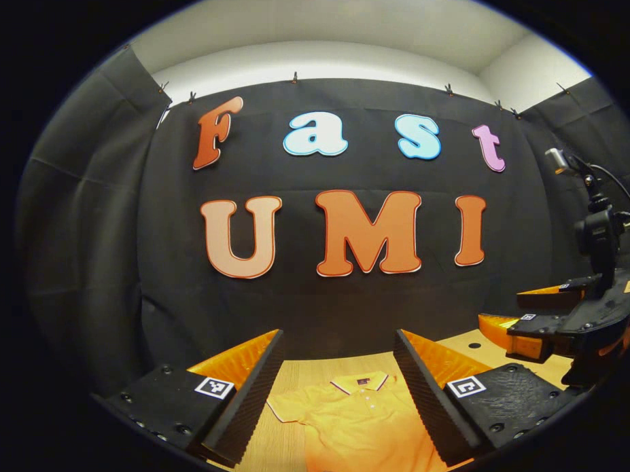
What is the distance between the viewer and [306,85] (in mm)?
799

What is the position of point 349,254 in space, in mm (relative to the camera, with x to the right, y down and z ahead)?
(119, 72, 739)

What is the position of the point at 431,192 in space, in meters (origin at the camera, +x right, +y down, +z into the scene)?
(0.446, -0.195, 0.737)

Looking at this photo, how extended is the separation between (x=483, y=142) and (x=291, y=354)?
1405 millimetres

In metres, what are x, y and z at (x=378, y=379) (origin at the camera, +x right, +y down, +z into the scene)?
(0.191, 0.530, 0.541)

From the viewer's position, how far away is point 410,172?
746 mm

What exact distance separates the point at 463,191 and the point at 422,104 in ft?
1.71

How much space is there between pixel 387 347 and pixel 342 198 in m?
0.66

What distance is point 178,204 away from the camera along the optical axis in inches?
30.21

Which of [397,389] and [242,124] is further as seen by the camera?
[242,124]

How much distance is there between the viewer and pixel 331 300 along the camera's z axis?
2.378 feet

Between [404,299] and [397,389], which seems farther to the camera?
[404,299]

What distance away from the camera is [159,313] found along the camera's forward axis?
0.68m

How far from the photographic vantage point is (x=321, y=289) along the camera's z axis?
729 mm

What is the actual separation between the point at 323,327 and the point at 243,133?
92.6 cm

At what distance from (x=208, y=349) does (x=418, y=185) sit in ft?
3.63

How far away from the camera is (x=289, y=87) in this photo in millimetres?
802

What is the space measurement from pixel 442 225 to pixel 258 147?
2.614ft

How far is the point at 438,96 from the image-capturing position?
0.77 m

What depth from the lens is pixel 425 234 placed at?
0.73 meters

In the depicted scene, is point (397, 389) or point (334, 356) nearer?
point (397, 389)
